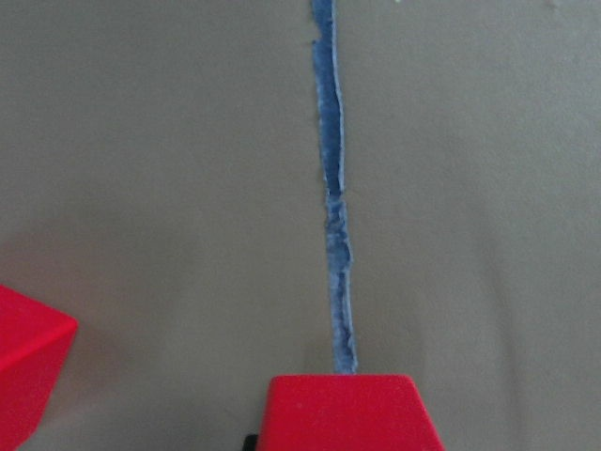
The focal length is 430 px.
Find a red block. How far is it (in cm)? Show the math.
Location: (314, 412)
Opposite edges: (265, 412), (426, 412)
Apparent size = 426 - 265 = 161 px
Physical size ≈ 4.2 cm
Depth = focal length * physical size / apparent size = 430 * 4.2 / 161 = 11.2 cm
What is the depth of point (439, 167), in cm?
15.8
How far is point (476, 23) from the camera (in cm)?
15.3
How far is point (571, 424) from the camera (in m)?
0.164
